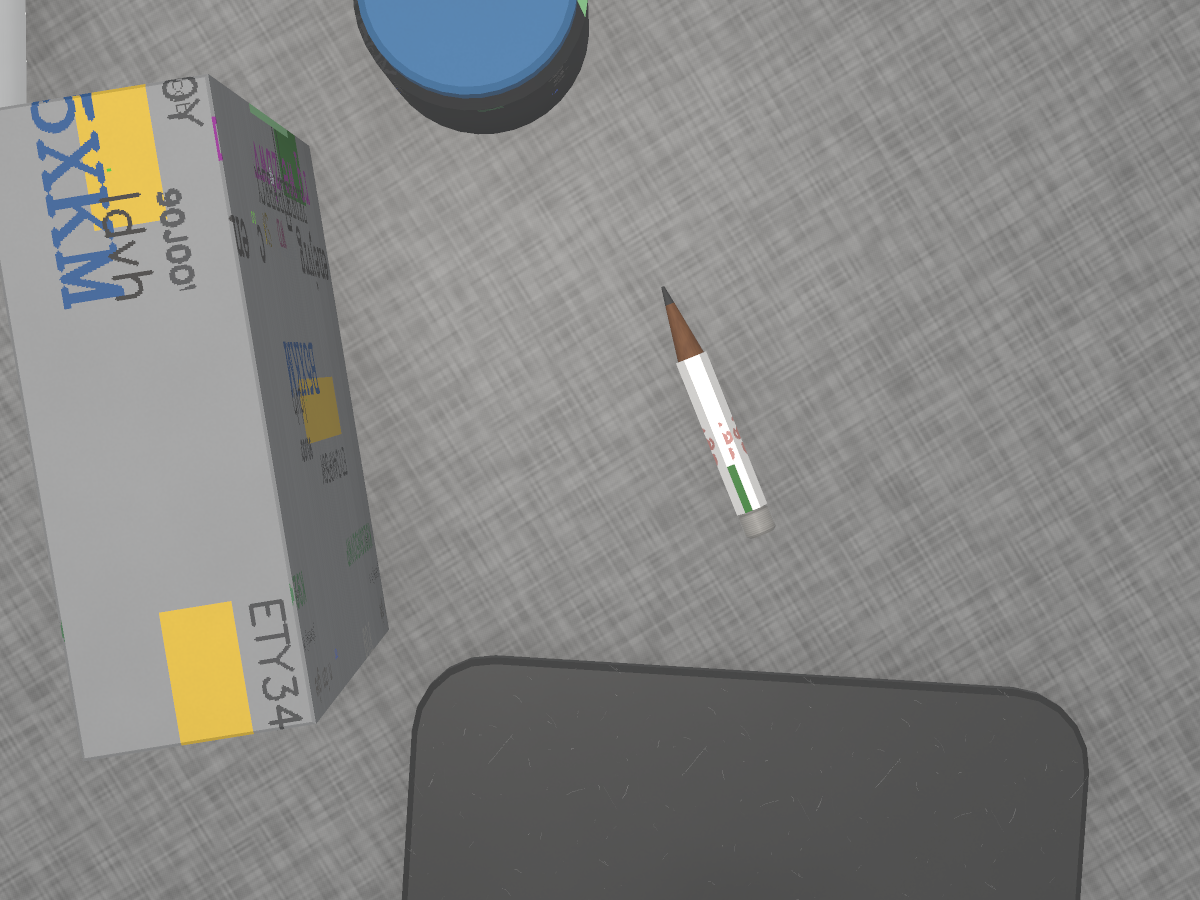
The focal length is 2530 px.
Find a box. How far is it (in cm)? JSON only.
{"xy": [185, 414], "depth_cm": 61.2}
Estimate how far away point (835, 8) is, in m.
0.82
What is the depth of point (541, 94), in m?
0.76
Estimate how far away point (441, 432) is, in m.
0.82
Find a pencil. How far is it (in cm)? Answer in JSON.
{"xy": [719, 427], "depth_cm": 81.5}
